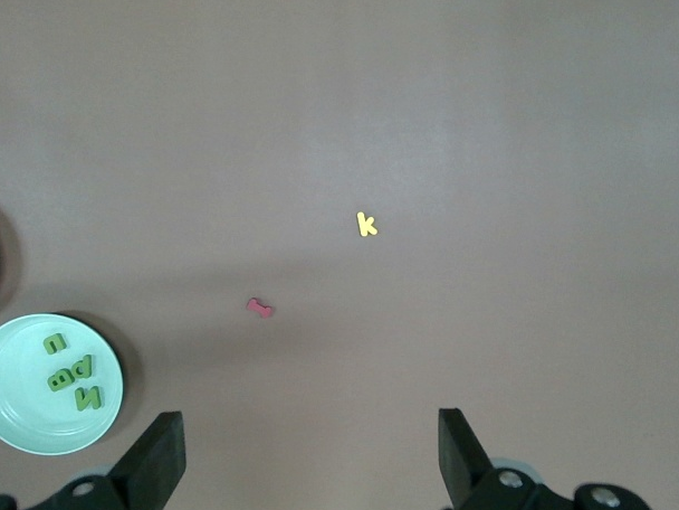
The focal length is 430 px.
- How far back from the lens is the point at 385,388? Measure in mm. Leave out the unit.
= 623
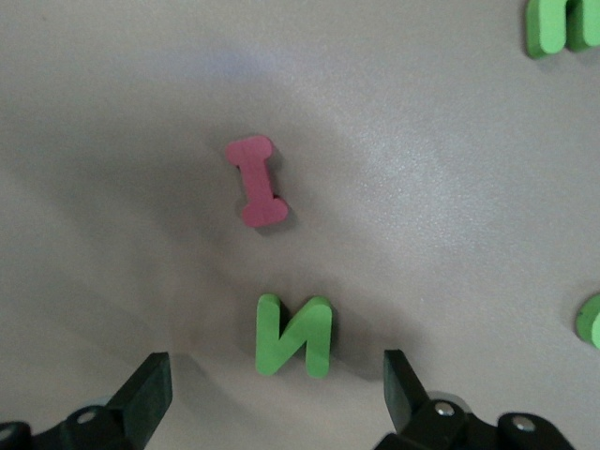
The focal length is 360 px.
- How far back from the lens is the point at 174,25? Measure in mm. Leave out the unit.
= 129
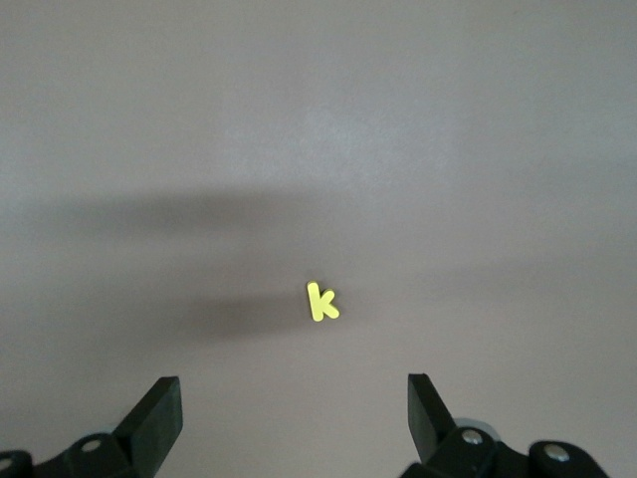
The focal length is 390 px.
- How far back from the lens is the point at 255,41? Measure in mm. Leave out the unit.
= 284
